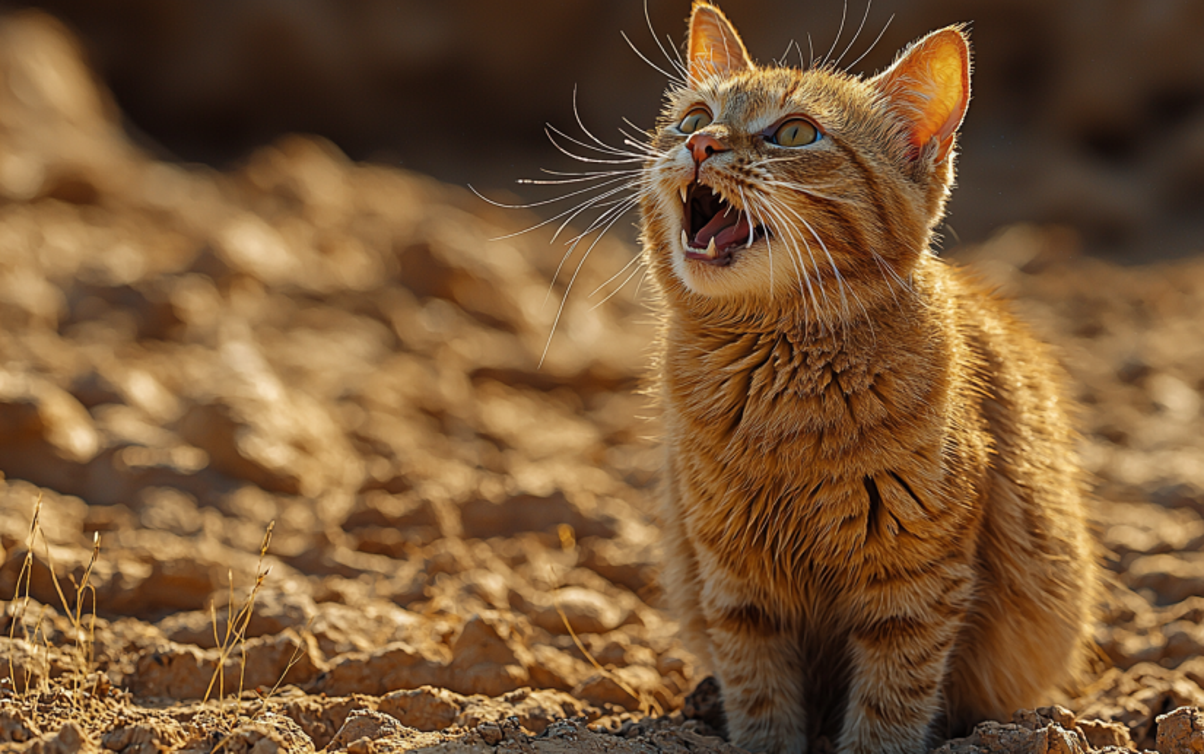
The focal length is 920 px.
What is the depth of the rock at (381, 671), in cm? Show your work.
Opposite edges: (315, 685), (446, 666)
True size ≈ 38.2 cm
Size in the image = √((446 − 315)² + (685 − 666)²) = 132 px
Depth = focal length × true size / size in the image = 920 × 38.2 / 132 = 266.2 cm
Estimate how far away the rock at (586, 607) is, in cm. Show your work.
Opposite edges: (533, 613), (626, 612)
True size ≈ 33.5 cm
Size in the image = √((626 − 533)² + (613 − 612)²) = 93 px
Depth = focal length × true size / size in the image = 920 × 33.5 / 93 = 331.4 cm
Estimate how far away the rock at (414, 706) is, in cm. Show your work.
Opposite edges: (380, 697), (457, 716)
True size ≈ 21.0 cm
Size in the image = √((457 − 380)² + (716 − 697)²) = 79 px
Depth = focal length × true size / size in the image = 920 × 21.0 / 79 = 244.6 cm
